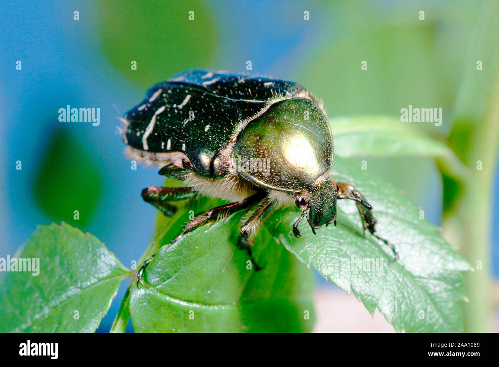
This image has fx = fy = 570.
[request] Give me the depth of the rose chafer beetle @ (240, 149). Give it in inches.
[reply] The depth is 1.5 in.
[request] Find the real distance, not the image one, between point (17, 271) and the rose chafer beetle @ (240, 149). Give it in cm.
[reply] Around 1.5 cm.
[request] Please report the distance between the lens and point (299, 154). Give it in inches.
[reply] Around 1.4 in.
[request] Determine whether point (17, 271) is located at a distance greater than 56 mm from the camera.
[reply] no
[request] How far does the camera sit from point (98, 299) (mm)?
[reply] About 33 mm from the camera.
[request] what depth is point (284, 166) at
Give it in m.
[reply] Close to 0.036 m.
